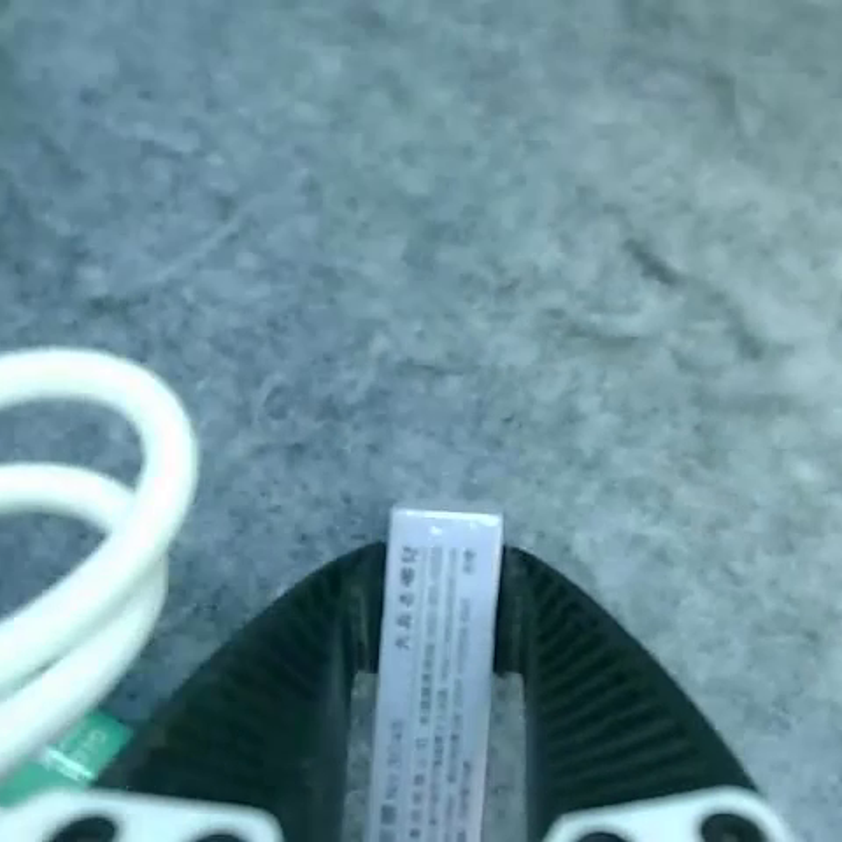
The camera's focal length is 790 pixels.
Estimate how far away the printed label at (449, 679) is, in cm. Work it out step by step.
Real size: about 1.6 cm
Edges: (380, 674), (490, 682)
Size in pixels = sqrt((490 - 380)^2 + (682 - 674)^2) = 110 px
Distance = focal length * real size / size in pixels = 790 * 1.6 / 110 = 11.5 cm
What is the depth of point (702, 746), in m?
0.086
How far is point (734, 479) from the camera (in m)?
0.133
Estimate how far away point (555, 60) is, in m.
0.126
